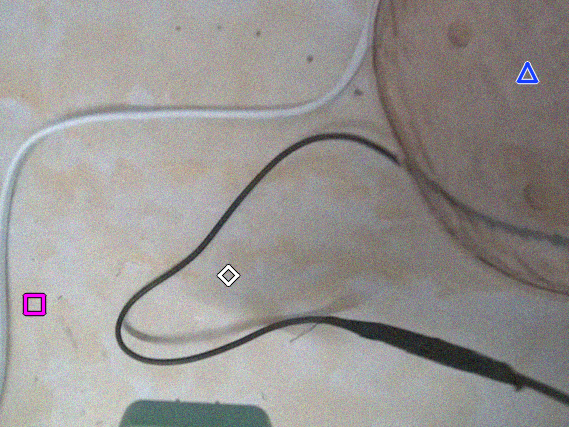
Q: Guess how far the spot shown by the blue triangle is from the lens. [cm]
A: 16.9 cm
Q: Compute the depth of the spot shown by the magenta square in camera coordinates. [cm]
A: 15.6 cm
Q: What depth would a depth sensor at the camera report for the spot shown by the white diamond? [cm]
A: 16.3 cm
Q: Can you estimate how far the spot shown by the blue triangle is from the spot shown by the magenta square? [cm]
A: 20.9 cm
